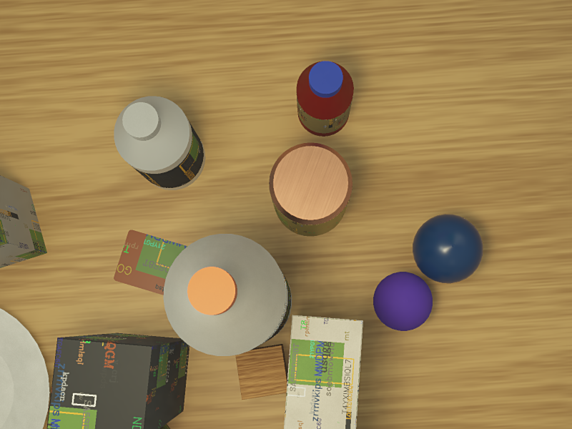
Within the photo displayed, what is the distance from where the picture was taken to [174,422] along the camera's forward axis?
80.7 cm

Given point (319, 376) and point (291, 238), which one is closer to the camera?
point (319, 376)

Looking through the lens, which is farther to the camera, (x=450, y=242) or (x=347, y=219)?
(x=347, y=219)

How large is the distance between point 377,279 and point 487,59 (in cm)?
25.4

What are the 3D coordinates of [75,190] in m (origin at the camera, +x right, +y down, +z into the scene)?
(-0.216, -0.025, 0.839)

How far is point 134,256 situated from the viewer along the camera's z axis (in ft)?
2.715

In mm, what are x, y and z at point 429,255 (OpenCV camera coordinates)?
(134, 38, 762)

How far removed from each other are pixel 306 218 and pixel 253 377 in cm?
16.4

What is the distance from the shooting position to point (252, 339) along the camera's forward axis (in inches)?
22.56

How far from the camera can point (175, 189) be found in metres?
0.834

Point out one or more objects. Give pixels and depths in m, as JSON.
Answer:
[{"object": "can", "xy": [310, 188], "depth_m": 0.721}, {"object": "bottle", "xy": [226, 295], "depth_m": 0.510}, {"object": "ball", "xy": [402, 301], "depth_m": 0.759}]

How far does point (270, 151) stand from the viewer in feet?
2.749

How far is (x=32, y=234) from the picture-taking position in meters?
0.800

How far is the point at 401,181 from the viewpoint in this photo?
2.724 feet

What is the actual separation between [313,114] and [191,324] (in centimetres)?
27.6

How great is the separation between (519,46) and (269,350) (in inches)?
15.86

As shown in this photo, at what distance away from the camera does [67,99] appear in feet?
2.791

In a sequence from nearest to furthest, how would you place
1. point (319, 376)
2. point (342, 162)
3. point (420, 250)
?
point (319, 376), point (342, 162), point (420, 250)
